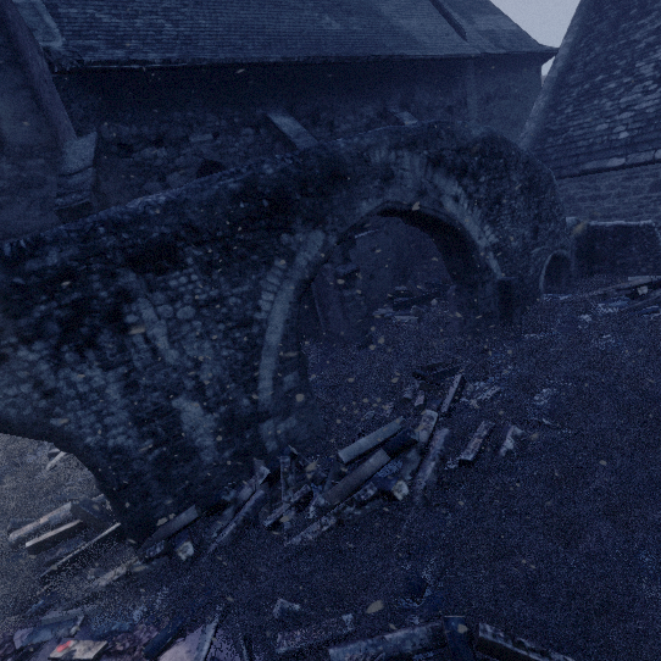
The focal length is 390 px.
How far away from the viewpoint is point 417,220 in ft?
25.0

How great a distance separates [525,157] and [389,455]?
7.11m

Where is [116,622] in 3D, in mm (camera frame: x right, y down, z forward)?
(-2591, 3543, 4575)

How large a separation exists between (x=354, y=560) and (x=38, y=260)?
4.77 meters

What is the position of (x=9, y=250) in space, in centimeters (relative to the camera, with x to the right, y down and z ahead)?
(-345, -85, 420)

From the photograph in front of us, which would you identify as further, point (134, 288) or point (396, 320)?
point (396, 320)

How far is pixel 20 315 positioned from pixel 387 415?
536cm

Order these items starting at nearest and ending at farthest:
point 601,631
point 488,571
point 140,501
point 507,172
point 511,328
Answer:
point 601,631 < point 488,571 < point 140,501 < point 507,172 < point 511,328

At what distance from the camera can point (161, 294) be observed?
4.93m

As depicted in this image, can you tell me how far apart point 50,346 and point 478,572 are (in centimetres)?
516

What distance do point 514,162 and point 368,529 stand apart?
7.83 m

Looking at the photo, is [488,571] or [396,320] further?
[396,320]

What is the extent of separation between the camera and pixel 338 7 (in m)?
11.9

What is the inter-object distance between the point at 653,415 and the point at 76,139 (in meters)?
10.6

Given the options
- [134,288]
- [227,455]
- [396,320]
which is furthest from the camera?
[396,320]

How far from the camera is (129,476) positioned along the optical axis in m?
4.99

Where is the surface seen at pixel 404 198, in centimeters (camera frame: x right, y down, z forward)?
(129, -229, 690)

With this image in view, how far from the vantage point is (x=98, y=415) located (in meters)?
4.70

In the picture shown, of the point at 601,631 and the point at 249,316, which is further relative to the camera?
the point at 249,316

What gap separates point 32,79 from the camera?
339 inches

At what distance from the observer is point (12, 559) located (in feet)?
18.7

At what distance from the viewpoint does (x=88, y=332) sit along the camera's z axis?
4.54m

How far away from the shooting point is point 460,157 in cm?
751
